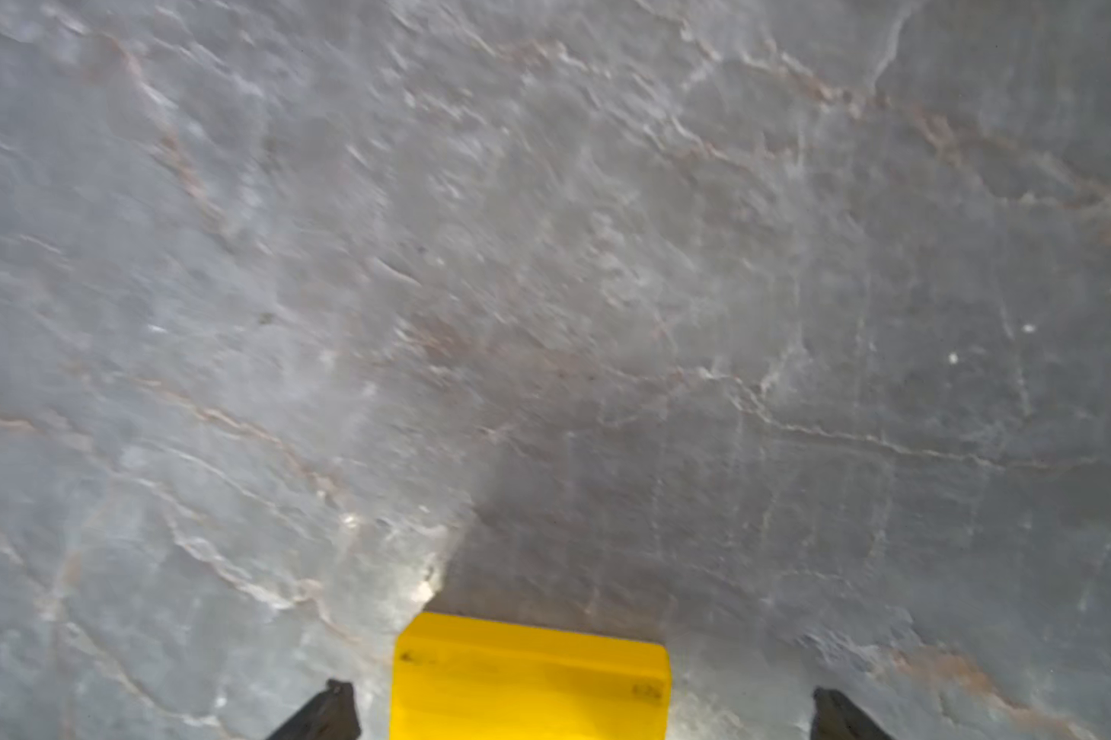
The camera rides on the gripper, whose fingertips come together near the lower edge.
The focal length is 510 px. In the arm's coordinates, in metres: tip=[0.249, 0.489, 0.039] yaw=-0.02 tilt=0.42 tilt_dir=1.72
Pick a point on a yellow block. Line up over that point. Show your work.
Yellow block: pixel (527, 706)
Going straight down, the gripper lands at: (574, 707)
Offset right in the image ≈ -0.009 m
Offset up in the image ≈ 0.000 m
Image right, in the arm's axes = (cos(yaw), sin(yaw)) = (cos(-0.02), sin(-0.02)) = (1.000, -0.020)
Image up, in the arm's axes = (-sin(yaw), cos(yaw)) = (0.020, 1.000)
Move = offset right * image right + offset up * image up = -0.009 * (1.000, -0.020) + 0.000 * (0.020, 1.000) = (-0.009, 0.000) m
Target = tip + move = (0.249, 0.489) + (-0.009, 0.000) = (0.240, 0.489) m
Distance to move = sqrt((-0.009)^2 + 0.000^2) = 0.009 m
Lined up already (within 0.02 m)? 0.009 < 0.02, so yes
